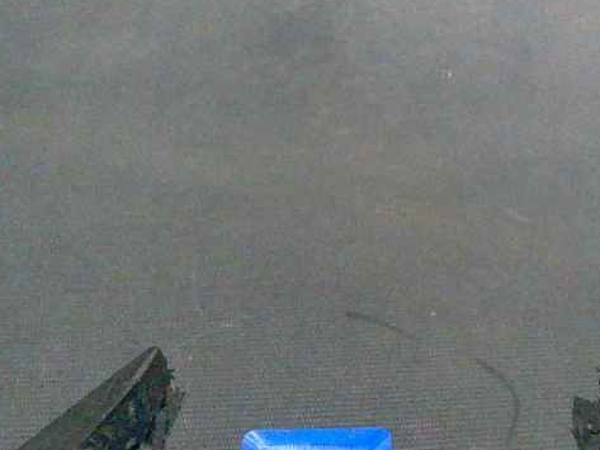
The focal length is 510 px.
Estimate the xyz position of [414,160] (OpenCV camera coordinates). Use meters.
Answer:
(0.080, -0.045, 0.359)

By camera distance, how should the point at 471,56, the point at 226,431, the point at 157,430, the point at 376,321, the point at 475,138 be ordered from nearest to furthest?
the point at 157,430 < the point at 226,431 < the point at 376,321 < the point at 475,138 < the point at 471,56

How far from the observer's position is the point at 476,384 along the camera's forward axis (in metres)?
0.24

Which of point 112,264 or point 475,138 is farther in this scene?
point 475,138

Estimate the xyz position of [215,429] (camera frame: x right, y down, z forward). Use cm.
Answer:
(-3.7, 9.1, 22.5)

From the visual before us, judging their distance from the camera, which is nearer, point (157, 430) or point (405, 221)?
point (157, 430)

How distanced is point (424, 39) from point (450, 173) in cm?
19.7

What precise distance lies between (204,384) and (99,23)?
0.38m

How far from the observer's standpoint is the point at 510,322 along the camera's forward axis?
0.26 m

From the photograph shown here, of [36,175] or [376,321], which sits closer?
[376,321]

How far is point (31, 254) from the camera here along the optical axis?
294mm

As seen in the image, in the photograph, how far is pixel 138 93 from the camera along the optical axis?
1.339 ft

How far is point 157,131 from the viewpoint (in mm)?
375

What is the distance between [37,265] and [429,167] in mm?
248

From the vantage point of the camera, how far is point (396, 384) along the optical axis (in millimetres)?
239

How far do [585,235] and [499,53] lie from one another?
0.24 m

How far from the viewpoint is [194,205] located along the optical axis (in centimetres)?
32.2

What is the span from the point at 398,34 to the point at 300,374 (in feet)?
1.22

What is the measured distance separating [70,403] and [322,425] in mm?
113

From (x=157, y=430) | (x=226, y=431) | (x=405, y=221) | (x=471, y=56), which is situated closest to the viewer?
(x=157, y=430)

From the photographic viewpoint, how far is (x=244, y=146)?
365 millimetres

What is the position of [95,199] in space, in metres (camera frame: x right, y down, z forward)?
(-0.123, -0.015, 0.324)

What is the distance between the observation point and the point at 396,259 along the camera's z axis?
0.964 ft
